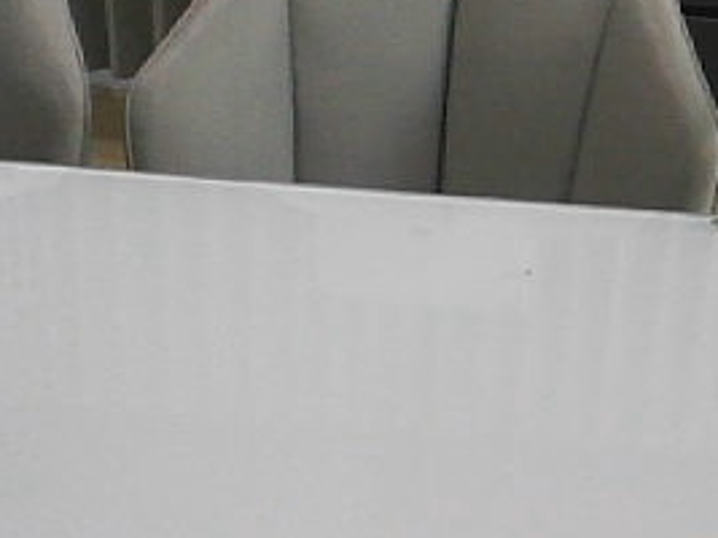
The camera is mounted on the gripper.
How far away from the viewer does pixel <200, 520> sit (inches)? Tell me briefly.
19.4 inches, roughly.

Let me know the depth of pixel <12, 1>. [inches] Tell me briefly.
Maybe 43.6 inches.

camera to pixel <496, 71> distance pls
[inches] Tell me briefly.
Approximately 44.6 inches.

